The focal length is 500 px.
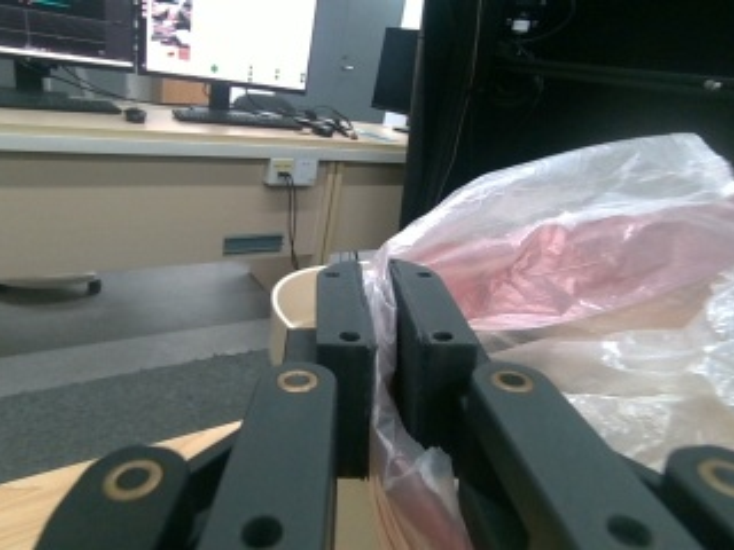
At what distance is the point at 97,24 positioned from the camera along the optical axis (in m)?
1.432

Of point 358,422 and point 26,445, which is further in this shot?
point 26,445

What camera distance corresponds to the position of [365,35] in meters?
4.832

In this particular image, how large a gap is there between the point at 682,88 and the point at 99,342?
1725 mm

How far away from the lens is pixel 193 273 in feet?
7.044

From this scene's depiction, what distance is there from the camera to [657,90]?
1.141 meters

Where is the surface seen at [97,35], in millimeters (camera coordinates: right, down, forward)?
(-822, -732, 1442)

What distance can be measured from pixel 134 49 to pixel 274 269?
937mm

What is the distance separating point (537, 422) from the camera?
65 mm

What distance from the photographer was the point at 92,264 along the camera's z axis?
1.352 meters

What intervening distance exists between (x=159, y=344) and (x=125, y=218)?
19.13 inches

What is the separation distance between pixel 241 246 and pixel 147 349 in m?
0.467

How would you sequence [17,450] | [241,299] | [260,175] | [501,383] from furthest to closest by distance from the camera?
1. [241,299]
2. [260,175]
3. [17,450]
4. [501,383]

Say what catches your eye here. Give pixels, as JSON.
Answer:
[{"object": "bag", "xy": [592, 250]}]

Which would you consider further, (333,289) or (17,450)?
(17,450)

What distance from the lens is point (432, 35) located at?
1.350 metres

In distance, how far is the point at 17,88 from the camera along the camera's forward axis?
1.438 meters

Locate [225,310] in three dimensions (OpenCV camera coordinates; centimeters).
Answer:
(-55.8, 14.0, 192.0)
